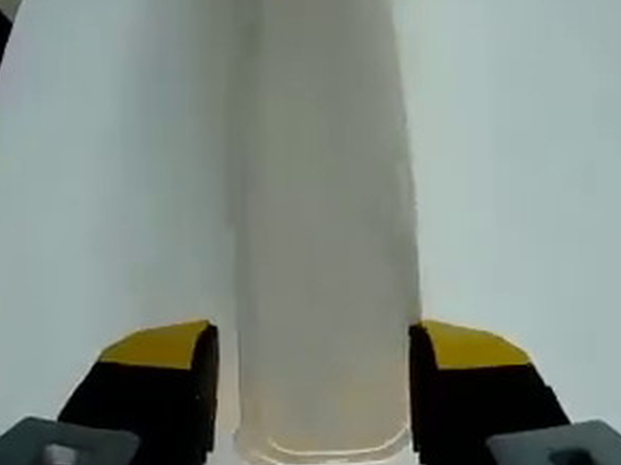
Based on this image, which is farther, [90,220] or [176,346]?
[90,220]

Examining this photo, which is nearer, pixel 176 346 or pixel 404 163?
pixel 176 346

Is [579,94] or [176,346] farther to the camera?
[579,94]

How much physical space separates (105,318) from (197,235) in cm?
4.9

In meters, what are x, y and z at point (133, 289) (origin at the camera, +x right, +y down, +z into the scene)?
(-0.065, 0.023, 0.159)

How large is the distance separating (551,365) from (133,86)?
201 millimetres

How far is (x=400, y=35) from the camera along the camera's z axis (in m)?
0.169

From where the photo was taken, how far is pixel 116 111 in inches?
6.58

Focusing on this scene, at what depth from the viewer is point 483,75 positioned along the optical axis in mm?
167

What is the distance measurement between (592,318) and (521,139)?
0.080m

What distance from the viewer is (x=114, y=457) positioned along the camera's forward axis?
0.062 m

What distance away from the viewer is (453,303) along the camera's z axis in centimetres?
15.7

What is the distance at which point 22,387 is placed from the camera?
15.4 centimetres

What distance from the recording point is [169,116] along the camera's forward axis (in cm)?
16.7

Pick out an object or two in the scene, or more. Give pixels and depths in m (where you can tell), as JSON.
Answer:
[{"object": "cutlery case", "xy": [321, 171]}, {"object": "worktop", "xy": [600, 148], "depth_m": 0.162}]

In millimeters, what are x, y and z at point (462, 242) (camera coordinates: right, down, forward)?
(55, 5, 159)

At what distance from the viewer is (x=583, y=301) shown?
6.11 inches

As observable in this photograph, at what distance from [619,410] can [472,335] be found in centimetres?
11.8
